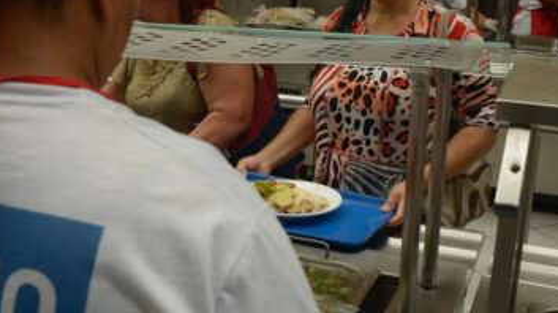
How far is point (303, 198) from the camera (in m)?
1.60
